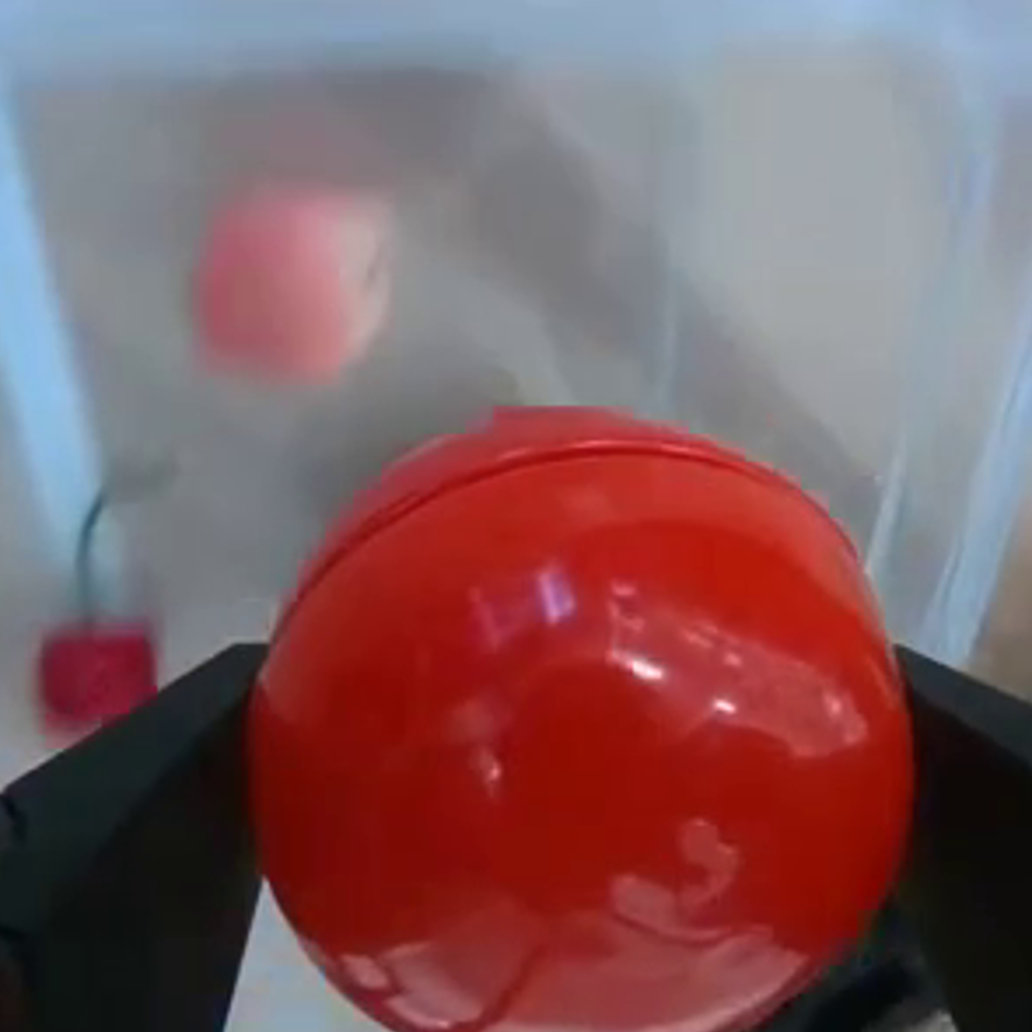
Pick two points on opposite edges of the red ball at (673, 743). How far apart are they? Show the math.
Actual span ≈ 5.1 cm
Opposite edges: (250, 743), (911, 743)
Span in pixels = 911 − 250 = 661 px
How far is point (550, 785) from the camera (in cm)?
7.9
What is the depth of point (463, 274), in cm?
19.5
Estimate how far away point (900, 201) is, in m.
0.20
